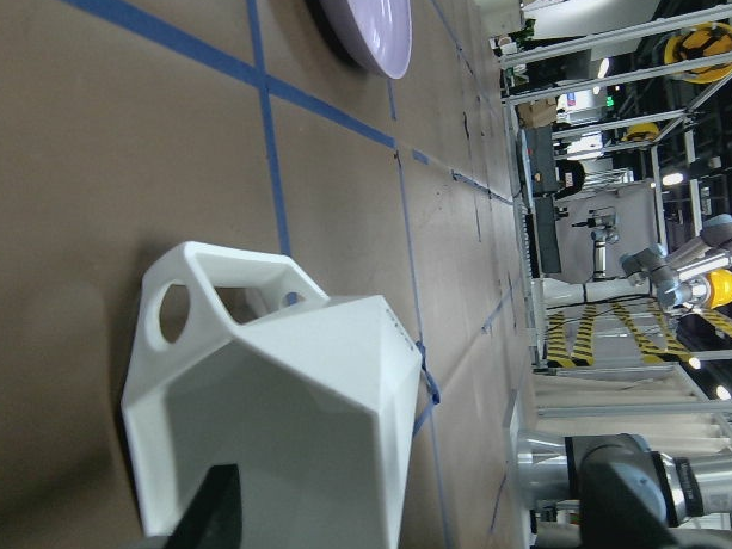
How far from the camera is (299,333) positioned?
0.161 m

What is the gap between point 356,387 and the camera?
5.79 inches

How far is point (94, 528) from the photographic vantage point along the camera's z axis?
0.148 m

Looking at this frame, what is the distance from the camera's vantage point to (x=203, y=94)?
0.216 m

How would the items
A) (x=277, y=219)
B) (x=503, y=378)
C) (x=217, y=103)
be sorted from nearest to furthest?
(x=217, y=103), (x=277, y=219), (x=503, y=378)

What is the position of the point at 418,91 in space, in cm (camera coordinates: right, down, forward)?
(5.7, -19.9, 59.7)

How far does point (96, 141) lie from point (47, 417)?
7.8 cm

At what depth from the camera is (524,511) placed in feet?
3.416

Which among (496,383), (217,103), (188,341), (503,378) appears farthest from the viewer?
(503,378)

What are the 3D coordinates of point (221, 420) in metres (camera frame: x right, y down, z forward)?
(-0.051, 0.051, 0.194)

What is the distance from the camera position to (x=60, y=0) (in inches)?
6.10

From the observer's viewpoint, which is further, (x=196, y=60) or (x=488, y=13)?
(x=488, y=13)

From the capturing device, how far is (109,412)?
0.157 m

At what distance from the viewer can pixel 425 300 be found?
0.527 meters

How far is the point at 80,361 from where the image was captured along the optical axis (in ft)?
0.489

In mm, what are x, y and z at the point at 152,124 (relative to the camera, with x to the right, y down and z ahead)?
(-72, -51, 186)

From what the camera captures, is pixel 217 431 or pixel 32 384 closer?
pixel 32 384

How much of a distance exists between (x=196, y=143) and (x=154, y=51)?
0.112ft

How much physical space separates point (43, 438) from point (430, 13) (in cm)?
72.1

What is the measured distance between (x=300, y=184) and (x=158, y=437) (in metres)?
0.160

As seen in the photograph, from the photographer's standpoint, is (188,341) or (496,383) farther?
(496,383)

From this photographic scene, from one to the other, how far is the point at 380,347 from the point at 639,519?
0.288 ft

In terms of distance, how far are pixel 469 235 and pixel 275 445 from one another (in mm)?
704
